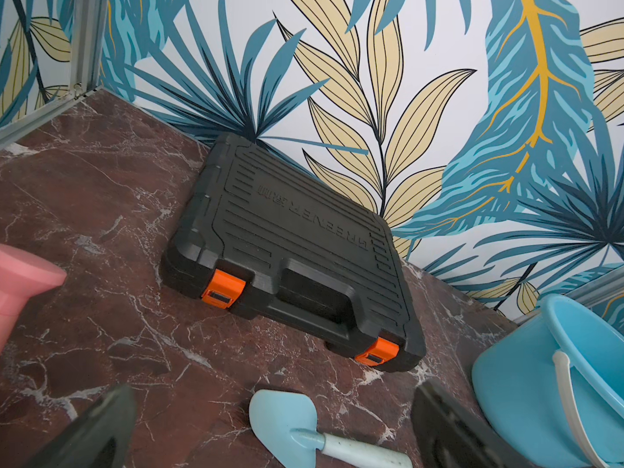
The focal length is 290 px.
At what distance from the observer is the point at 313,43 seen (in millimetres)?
479

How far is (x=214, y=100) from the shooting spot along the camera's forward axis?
522 millimetres

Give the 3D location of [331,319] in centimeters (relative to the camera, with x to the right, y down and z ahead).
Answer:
(2.3, 10.9, 40.5)

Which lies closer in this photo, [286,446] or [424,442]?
[424,442]

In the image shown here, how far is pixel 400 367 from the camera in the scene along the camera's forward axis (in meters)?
0.43

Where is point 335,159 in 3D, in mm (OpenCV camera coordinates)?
(44, -142, 606)

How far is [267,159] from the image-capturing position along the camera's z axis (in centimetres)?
48.4

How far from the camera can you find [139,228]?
0.35 metres

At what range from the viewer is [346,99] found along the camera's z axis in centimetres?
53.5

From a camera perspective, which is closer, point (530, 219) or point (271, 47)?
point (271, 47)

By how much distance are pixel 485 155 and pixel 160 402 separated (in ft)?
2.16

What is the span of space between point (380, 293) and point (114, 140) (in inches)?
17.85

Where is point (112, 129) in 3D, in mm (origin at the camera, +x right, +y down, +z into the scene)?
(-316, -154, 420)

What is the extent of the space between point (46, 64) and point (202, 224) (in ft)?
1.25

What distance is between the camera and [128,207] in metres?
0.36

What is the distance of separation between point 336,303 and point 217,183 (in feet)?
0.71

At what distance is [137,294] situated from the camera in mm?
301

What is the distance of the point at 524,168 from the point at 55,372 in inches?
30.94

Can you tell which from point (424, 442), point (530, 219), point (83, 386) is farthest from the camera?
point (530, 219)

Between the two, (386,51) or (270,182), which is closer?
(270,182)

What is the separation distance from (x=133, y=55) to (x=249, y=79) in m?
0.21

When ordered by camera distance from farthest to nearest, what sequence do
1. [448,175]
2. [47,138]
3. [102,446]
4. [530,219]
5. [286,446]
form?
[530,219] > [448,175] > [47,138] > [286,446] > [102,446]

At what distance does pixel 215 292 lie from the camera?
0.32 m
